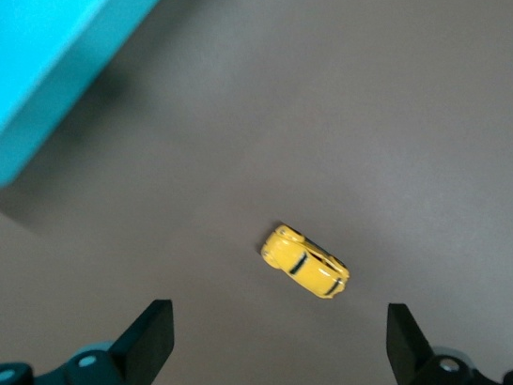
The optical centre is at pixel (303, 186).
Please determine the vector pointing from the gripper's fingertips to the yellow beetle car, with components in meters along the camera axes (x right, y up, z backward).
(-0.006, -0.010, -0.237)
